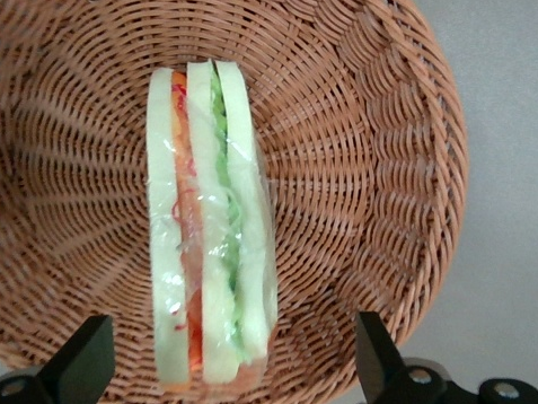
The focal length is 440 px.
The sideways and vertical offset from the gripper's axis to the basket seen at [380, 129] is 6.2 cm to the right and 6.6 cm up.
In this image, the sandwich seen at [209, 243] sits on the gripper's left.
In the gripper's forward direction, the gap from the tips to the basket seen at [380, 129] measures 9.4 cm.
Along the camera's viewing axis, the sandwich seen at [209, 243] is 17.3 cm out.
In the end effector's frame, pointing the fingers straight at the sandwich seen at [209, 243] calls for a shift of 2.1 cm to the left and 2.5 cm up.
